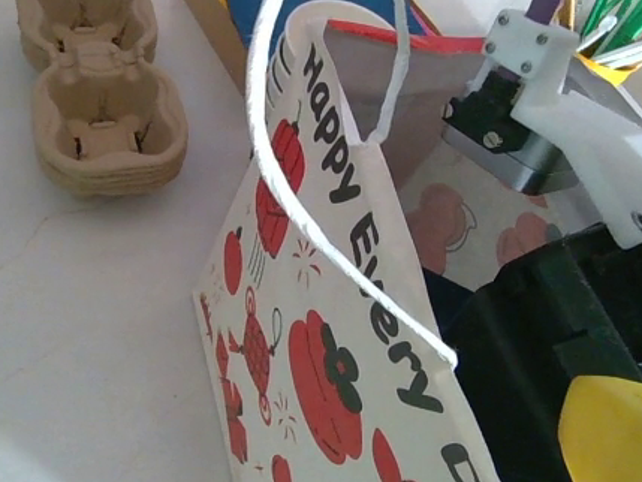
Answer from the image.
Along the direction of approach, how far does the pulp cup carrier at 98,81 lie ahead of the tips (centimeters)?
36.0 cm

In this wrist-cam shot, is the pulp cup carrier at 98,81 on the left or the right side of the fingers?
left

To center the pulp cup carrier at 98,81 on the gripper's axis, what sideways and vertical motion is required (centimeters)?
12.1 cm left; 4.4 cm down

